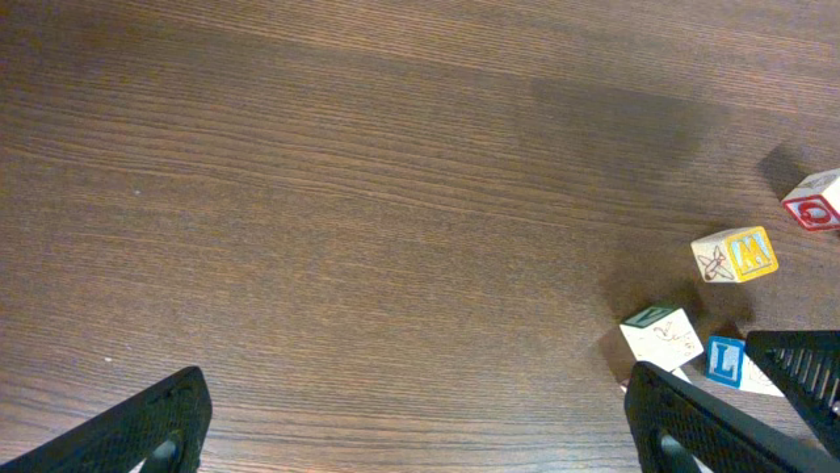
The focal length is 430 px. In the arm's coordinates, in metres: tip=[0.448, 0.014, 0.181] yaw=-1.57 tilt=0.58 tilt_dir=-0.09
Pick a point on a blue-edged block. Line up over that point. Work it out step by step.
Blue-edged block: pixel (725, 348)
Spot straight below the gripper: (403, 323)
Gap right in the image ≈ 0.209 m
Gap up in the image ≈ -0.016 m
Image right, in the arm's axes = (cos(yaw), sin(yaw)) = (cos(-1.57), sin(-1.57)) = (0.001, -1.000)
Image up, in the arm's axes = (-sin(yaw), cos(yaw)) = (1.000, 0.001)
Move = gap right × image right + gap up × image up = 0.209 × (0.001, -1.000) + (-0.016) × (1.000, 0.001) = (-0.016, -0.209) m
Goal = tip + move = (0.448, 0.014) + (-0.016, -0.209) = (0.432, -0.195) m
Length of the move = √((-0.016)² + (-0.209)²) = 0.210 m
Lined up before moving (within 0.02 m)? 0.210 ≥ 0.02, so no
